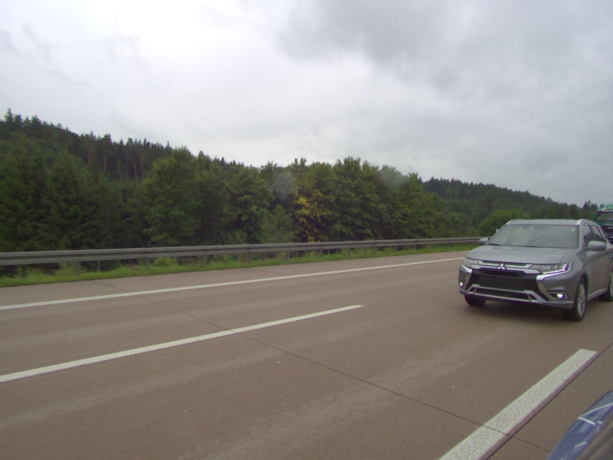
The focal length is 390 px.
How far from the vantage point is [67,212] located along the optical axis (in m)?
37.6

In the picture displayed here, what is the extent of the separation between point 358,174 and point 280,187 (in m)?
15.7

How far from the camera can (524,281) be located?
682 cm

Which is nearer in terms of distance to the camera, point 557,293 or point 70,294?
point 557,293

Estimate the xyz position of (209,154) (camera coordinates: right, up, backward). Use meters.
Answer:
(-12.85, 9.67, -51.05)

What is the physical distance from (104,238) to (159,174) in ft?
29.0

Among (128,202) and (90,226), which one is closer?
(90,226)

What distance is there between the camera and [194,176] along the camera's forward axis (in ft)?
138

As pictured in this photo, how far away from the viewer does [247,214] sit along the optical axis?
41521 mm

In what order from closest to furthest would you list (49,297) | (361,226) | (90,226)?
(49,297)
(90,226)
(361,226)

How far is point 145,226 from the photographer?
5178 cm

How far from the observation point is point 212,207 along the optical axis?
46377mm

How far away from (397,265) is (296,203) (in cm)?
4234

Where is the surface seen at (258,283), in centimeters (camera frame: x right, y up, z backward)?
(-121, -131, -992)

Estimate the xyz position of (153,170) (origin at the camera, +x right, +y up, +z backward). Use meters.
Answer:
(-16.89, 6.38, -42.11)

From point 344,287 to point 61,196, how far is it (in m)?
37.6

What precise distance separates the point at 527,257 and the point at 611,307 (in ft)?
7.74

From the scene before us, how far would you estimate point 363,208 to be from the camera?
62954 mm

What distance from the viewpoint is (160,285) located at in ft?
30.4

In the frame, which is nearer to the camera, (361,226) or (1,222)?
(1,222)

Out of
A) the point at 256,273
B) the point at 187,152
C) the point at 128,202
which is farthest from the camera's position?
the point at 128,202

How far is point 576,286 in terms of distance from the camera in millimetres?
6486

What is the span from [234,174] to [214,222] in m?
6.08
